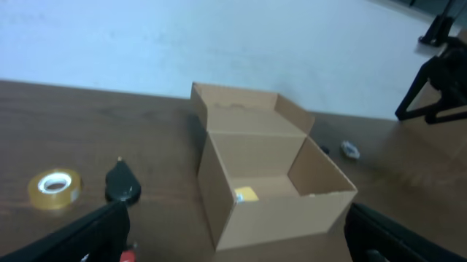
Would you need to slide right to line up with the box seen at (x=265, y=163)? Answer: yes
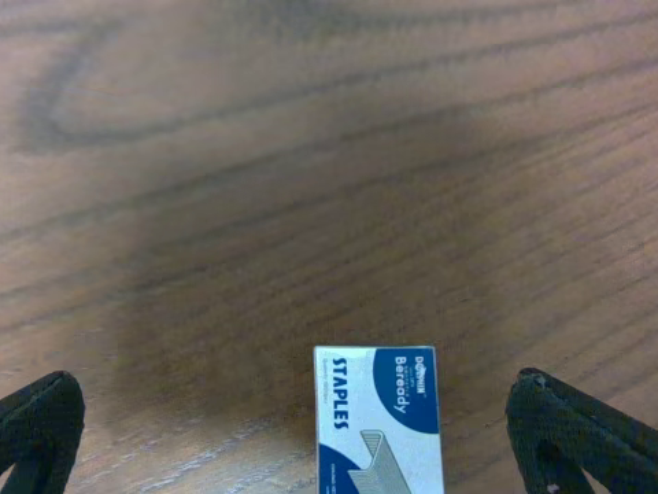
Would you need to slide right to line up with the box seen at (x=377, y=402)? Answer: yes
